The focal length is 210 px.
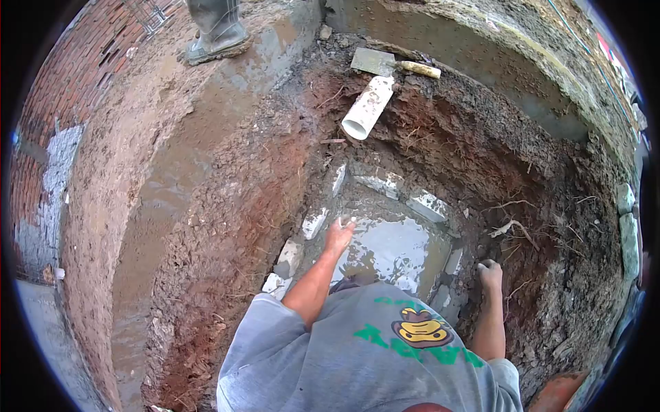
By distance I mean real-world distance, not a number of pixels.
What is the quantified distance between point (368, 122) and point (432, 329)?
0.54 m

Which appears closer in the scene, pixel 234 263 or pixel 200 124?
pixel 200 124

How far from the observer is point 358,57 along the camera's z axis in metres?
0.57

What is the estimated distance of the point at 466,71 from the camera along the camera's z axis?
46.2cm

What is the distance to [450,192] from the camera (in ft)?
3.21

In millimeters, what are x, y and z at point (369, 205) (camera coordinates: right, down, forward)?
(205, 0, 1186)

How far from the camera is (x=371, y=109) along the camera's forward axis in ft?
1.88

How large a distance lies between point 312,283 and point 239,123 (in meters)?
0.46

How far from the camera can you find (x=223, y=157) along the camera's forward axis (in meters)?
0.51

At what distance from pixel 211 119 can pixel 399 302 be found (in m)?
0.60

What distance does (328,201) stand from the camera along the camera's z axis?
1096mm

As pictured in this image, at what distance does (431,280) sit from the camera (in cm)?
104.6

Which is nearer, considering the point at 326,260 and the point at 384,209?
the point at 326,260

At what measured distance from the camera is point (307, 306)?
0.39 m

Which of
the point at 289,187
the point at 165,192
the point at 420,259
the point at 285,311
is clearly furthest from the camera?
the point at 420,259

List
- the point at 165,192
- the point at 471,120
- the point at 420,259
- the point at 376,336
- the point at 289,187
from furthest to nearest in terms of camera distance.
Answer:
1. the point at 420,259
2. the point at 289,187
3. the point at 471,120
4. the point at 165,192
5. the point at 376,336

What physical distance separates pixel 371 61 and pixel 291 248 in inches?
34.19

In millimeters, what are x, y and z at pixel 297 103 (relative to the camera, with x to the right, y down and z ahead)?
(-116, -334, 633)

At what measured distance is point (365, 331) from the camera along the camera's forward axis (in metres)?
0.24

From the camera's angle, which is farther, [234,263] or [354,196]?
[354,196]

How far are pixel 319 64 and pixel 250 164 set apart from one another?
42.2 centimetres

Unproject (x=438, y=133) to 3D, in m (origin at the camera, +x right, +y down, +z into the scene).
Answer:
(0.407, -0.278, 0.710)

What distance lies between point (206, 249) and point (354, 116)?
22.54 inches
